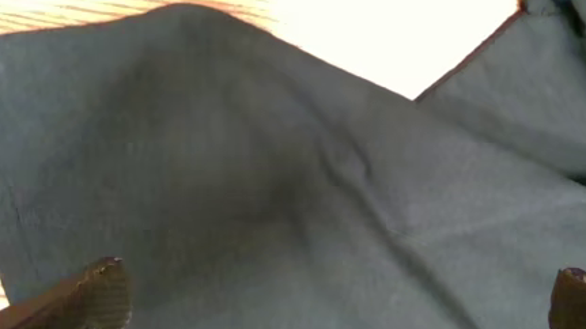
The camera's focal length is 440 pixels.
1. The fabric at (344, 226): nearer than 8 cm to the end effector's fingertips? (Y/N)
N
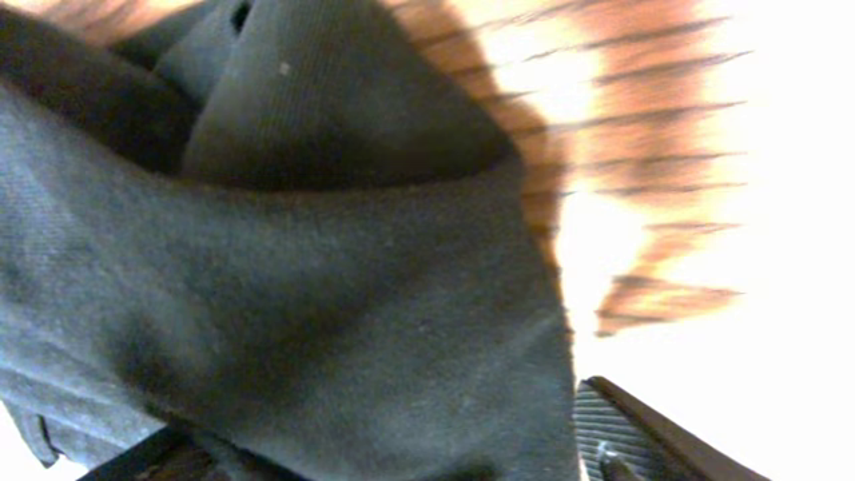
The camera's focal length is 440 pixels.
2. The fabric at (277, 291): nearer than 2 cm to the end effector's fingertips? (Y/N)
N
